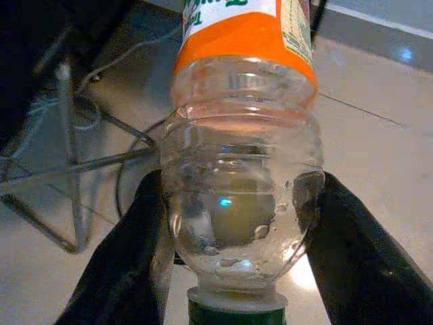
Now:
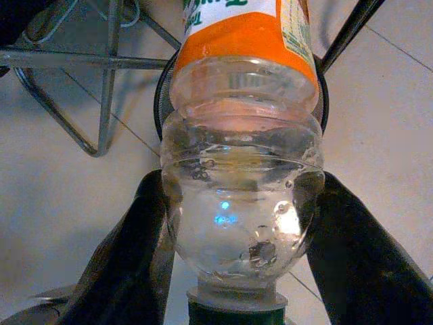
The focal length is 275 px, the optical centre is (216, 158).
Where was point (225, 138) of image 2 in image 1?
moved
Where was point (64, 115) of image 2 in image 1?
[43, 221]
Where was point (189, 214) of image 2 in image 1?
moved
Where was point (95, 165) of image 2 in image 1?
[77, 262]
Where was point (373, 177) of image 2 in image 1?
hidden
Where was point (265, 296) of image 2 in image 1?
on the gripper
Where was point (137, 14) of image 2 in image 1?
[97, 115]
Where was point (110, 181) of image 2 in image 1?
hidden
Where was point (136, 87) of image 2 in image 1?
[106, 178]
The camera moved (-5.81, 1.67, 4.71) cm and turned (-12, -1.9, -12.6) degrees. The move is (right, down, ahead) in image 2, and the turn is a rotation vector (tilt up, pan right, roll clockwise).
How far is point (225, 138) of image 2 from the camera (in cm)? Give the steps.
Match in image 1: it moved, so can't triangulate
Depth ≈ 7.6 cm
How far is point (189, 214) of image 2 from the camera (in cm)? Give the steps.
Match in image 1: it moved, so can't triangulate
Depth ≈ 7.7 cm
